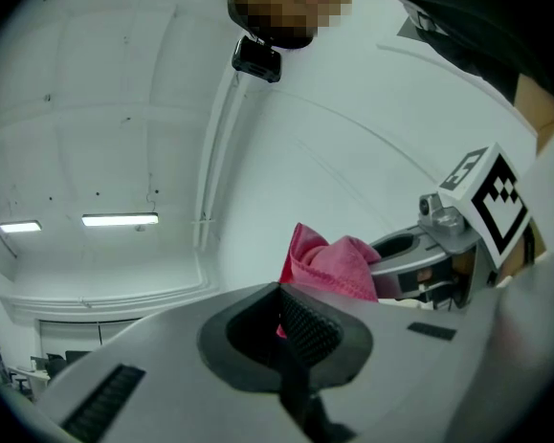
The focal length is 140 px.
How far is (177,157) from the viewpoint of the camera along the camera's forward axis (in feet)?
5.673

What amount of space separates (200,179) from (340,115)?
1.620 meters

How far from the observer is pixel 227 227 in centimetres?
229.8

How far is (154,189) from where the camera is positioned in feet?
6.127

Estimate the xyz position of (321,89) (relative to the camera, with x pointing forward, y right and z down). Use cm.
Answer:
(75.0, 31.5, -90.4)

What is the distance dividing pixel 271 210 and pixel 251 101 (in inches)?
54.91

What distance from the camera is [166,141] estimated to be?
4.866ft

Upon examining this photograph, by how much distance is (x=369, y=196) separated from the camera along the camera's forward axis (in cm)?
65.5

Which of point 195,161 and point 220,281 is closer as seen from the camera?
point 195,161

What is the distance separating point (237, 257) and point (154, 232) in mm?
1855

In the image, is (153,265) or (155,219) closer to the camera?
(155,219)

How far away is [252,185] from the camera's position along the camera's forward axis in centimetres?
158.2

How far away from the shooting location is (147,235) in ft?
7.454

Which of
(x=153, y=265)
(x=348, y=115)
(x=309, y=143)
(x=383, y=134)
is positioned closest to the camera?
(x=383, y=134)

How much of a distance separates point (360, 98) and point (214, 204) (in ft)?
8.141

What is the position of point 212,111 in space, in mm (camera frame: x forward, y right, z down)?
(1091, -610, -1045)

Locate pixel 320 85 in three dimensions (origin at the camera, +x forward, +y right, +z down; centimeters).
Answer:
(75.1, 30.7, -94.7)

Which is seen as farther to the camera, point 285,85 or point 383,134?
point 285,85

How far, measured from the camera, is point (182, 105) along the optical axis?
1.267 metres

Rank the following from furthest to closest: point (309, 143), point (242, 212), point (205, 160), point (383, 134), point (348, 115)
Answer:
point (242, 212), point (205, 160), point (309, 143), point (348, 115), point (383, 134)

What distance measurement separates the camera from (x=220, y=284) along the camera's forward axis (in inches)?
108.30

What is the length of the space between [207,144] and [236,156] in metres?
0.540

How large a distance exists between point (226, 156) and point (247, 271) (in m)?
1.683
